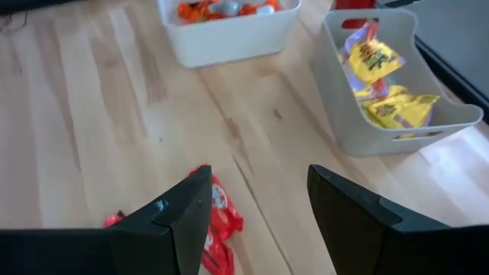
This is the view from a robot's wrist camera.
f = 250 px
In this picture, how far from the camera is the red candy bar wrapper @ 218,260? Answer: The camera is 24.5 cm from the red candy bar wrapper @ 218,260.
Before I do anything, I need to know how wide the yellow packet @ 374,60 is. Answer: Somewhere near 5.8 cm.
